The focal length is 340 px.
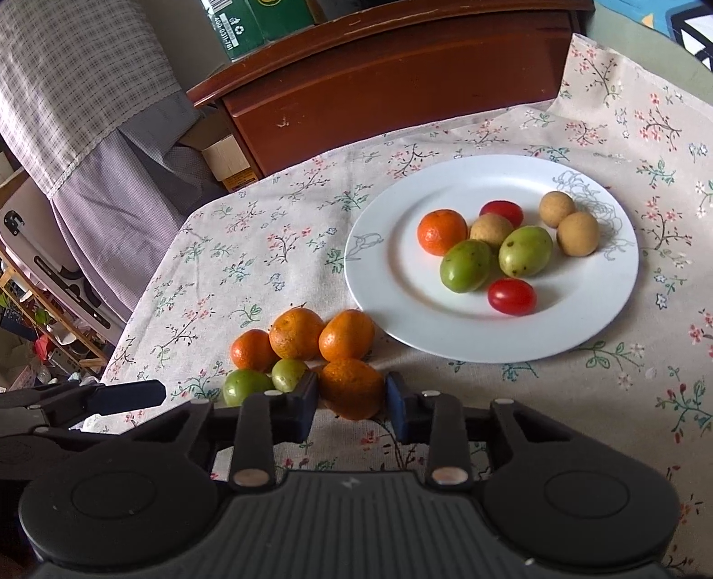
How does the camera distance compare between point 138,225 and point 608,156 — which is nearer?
point 608,156

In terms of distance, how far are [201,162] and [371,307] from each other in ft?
1.703

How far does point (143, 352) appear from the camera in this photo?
277 millimetres

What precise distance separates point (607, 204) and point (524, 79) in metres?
0.214

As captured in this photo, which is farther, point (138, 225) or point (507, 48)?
point (138, 225)

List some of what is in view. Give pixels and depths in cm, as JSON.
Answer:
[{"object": "white plate", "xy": [400, 303], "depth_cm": 19.8}]

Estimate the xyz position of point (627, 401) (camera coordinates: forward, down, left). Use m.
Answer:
(0.117, 0.052, -0.131)

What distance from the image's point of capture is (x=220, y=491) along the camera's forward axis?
50 millimetres

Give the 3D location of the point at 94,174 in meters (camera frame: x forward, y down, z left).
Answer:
(0.449, -0.213, 0.471)

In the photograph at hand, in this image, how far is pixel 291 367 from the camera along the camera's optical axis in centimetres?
18.1

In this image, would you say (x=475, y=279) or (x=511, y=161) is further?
(x=511, y=161)

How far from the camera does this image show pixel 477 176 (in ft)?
0.867

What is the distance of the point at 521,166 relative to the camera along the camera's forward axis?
0.820 feet

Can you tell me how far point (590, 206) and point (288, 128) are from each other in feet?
1.120

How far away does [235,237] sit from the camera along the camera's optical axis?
362 mm

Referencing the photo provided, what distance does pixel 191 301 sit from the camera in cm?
30.7

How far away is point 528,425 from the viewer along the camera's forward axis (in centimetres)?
7.5
